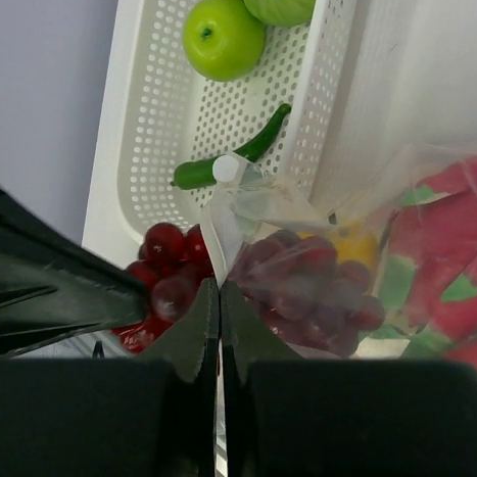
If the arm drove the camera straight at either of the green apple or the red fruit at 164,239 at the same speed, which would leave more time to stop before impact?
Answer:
The green apple.
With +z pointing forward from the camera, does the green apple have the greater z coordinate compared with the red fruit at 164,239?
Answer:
Yes.
